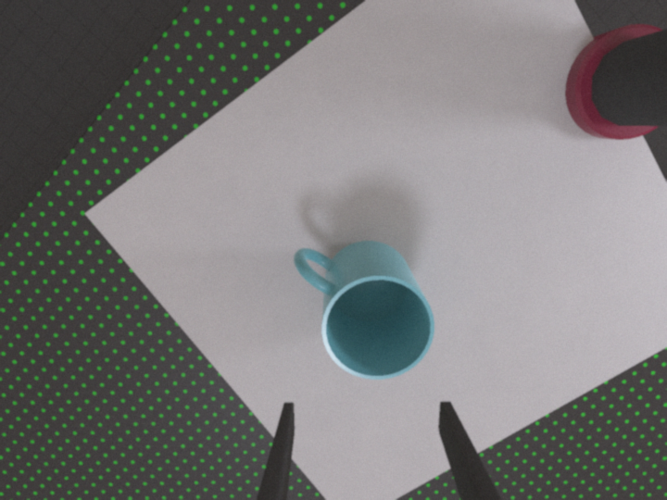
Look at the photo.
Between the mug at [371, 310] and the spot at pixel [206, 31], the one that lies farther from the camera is the mug at [371, 310].
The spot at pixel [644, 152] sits 41 cm from the camera.
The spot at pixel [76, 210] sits 42 cm from the camera.
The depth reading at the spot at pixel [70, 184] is 42 cm.
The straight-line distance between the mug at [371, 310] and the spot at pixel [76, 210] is 29 cm.
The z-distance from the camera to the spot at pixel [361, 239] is 43 cm.
